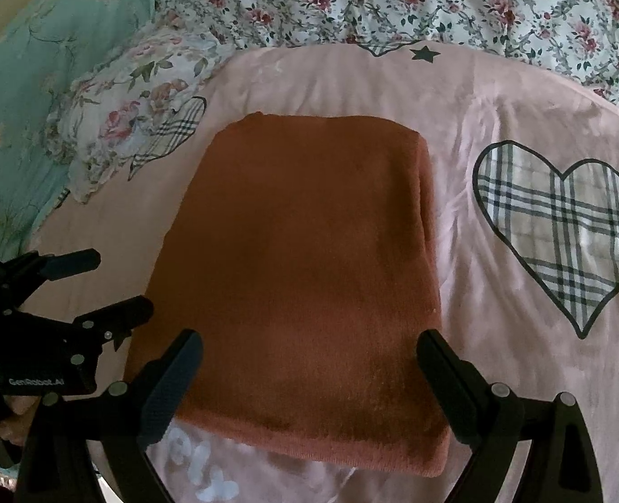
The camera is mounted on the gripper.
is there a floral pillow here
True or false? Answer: true
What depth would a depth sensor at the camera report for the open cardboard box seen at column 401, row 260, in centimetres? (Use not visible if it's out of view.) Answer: not visible
